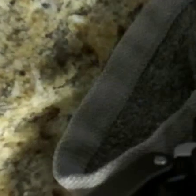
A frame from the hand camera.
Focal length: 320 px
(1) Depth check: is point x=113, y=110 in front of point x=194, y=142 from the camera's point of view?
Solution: No.
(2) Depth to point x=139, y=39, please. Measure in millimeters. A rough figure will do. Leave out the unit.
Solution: 178
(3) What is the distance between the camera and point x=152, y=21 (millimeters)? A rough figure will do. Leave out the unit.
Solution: 176
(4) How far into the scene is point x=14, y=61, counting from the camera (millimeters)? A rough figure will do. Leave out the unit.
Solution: 194
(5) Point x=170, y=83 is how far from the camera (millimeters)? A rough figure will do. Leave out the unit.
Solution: 178
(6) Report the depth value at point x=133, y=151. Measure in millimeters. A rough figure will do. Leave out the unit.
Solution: 166
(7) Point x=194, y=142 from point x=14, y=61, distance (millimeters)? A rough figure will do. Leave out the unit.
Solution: 110
